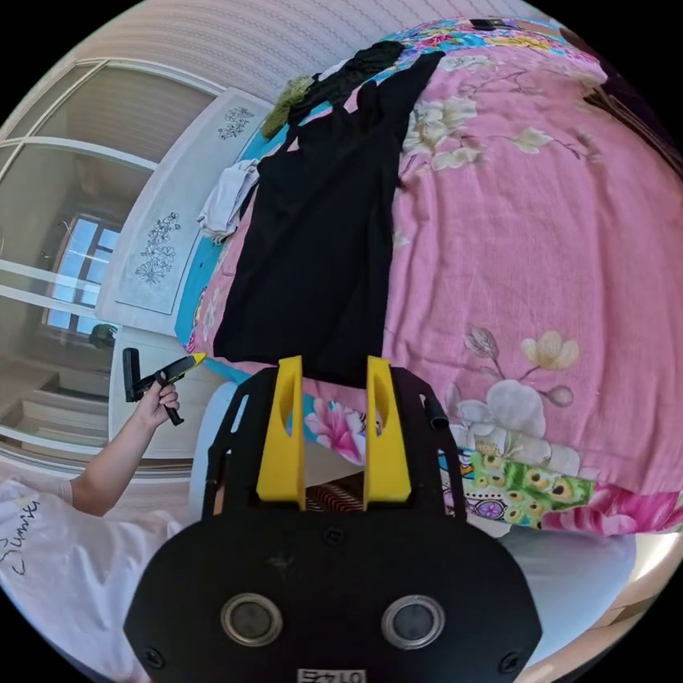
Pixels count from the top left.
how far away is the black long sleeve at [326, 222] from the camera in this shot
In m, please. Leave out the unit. 0.290
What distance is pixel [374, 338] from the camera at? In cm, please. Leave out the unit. 20.9
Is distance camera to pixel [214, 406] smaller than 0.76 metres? yes
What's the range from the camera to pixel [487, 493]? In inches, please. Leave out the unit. 5.9
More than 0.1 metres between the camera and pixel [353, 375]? yes
